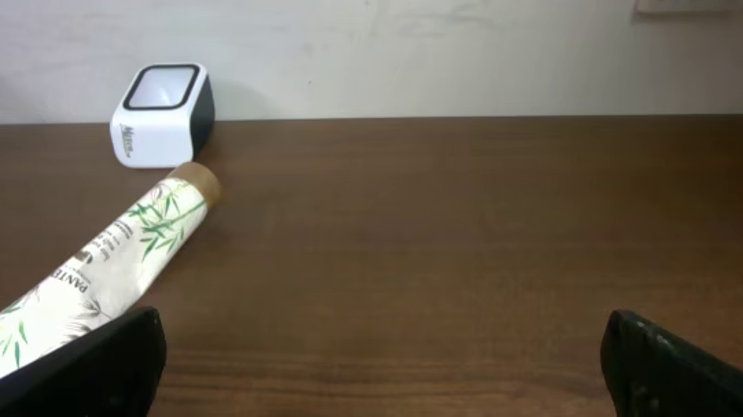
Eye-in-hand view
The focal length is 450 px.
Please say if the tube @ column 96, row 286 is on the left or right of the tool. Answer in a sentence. To line up with the tube @ column 96, row 286, the gripper must shift left.
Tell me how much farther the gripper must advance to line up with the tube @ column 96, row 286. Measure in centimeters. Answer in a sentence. Looking down the gripper's axis, the fingertips are behind the tube @ column 96, row 286 by 16.2 centimetres.
